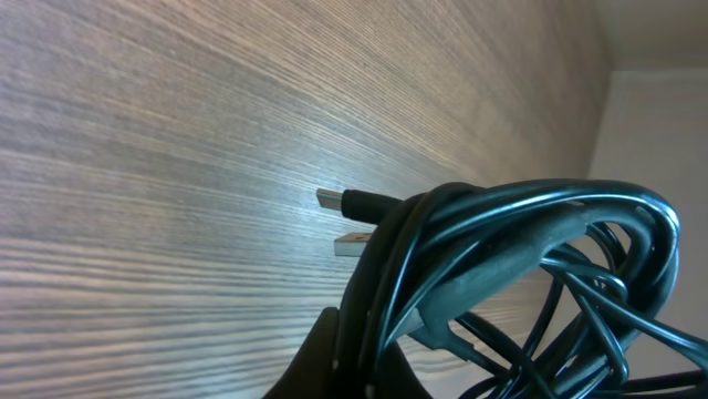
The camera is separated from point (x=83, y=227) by 17.9 cm.
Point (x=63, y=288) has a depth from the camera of 17.8 cm.
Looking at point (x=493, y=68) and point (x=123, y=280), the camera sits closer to point (x=123, y=280).
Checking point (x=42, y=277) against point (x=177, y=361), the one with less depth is point (x=42, y=277).
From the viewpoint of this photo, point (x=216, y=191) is 22.3 cm away.
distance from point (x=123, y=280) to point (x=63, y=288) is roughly 2.6 cm
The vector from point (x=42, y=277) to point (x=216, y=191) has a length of 9.3 cm.
